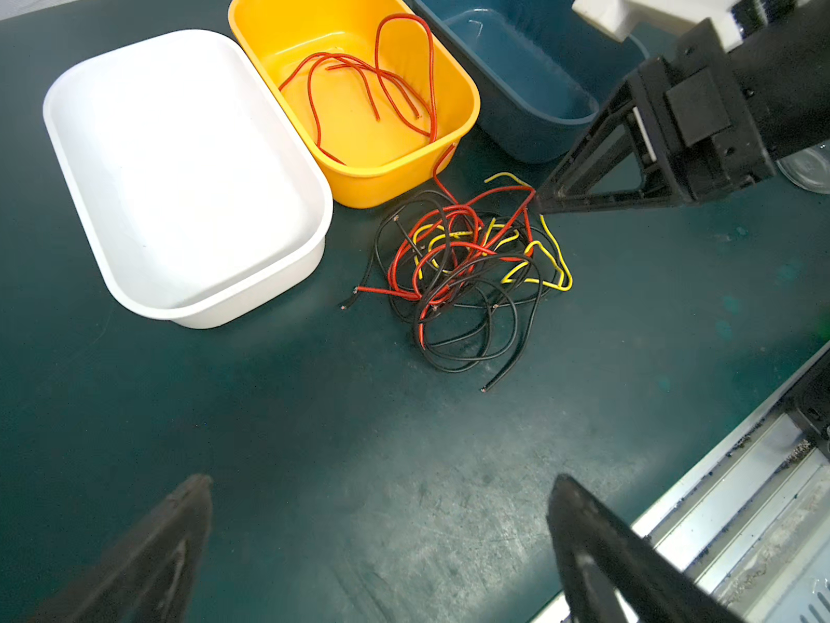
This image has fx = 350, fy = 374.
Input: right shift needed to reach the white tray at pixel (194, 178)? True or false?
Output: False
Input: right shift needed to reach the yellow tub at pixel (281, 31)? True or false?
Output: False
Input: The white tray: how far in front of the fingers, along the direction the hand points? A rough figure will do.
Output: 289 mm
Input: In the camera's picture, would you move the gripper up or down to point at the white tray?
Output: Up
Input: Does the robot need to move its hand up or down, as its camera sees things, to point at the yellow tub?
Output: Up
Input: how far till the fingertips are even with the yellow tub
A rough figure will do.
Output: 403 mm
